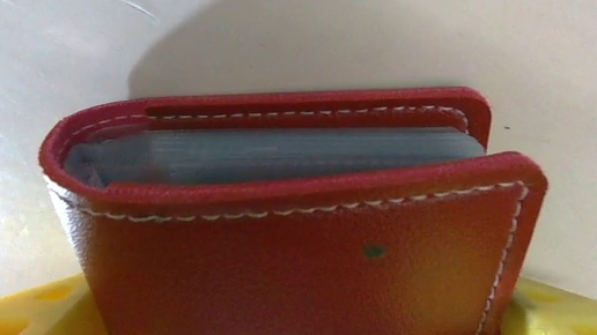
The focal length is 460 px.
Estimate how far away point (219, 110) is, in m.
0.074
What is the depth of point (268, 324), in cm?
6.9
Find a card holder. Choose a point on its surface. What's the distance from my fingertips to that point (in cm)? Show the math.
Where the fingertips would meet: at (299, 296), depth ≈ 9.4 cm
Card holder: at (295, 250), depth ≈ 6.2 cm
Forward = object depth − fingertip depth = 6.2 − 9.4 = -3.2 cm
Right of the fingertips ≈ -0.1 cm
Down from the fingertips ≈ -1.8 cm
Total distance = √(forward² + right² + down²) = √((-3.2)² + (-0.1)² + (-1.8)²) = 3.7 cm
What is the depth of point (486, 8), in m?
0.069
